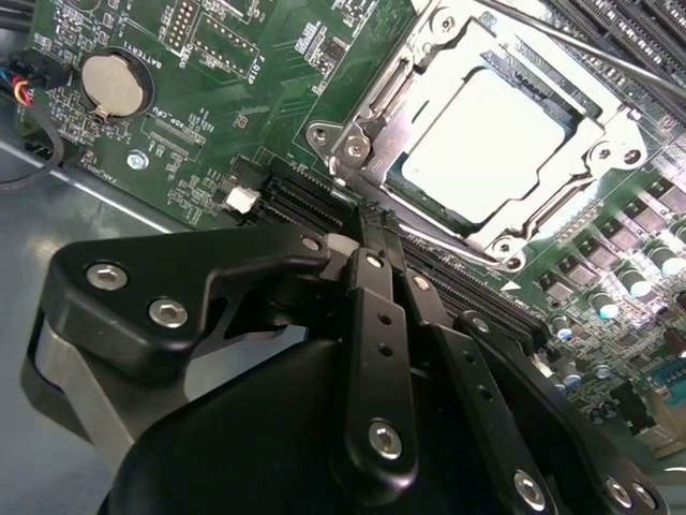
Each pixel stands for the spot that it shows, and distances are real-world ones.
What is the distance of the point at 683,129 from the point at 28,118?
22.8 centimetres

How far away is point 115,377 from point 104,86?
11.2 cm

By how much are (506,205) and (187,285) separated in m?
0.118

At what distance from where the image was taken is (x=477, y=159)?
14.3cm

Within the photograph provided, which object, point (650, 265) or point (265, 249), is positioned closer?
point (265, 249)

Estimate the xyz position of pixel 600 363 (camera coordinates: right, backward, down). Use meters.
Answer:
(0.126, -0.204, 0.052)

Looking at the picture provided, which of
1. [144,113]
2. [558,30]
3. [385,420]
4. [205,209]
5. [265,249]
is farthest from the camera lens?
[205,209]

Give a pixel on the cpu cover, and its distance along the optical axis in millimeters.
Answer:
[617, 141], 141 millimeters

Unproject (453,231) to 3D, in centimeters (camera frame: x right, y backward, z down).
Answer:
(4.3, -16.2, -0.9)

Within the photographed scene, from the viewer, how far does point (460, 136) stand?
0.455ft

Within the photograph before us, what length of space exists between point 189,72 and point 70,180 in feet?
0.206

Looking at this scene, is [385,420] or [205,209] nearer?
[385,420]

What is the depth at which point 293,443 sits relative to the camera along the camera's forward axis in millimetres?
64

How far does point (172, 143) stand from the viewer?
154 mm

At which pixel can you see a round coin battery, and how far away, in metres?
[113,84], 0.138 metres

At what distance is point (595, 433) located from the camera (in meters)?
0.090

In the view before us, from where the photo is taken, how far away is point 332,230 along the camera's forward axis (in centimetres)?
16.7

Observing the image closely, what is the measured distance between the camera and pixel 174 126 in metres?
0.151

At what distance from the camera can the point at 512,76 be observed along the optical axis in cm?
13.0

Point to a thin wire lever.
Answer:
(600, 56)
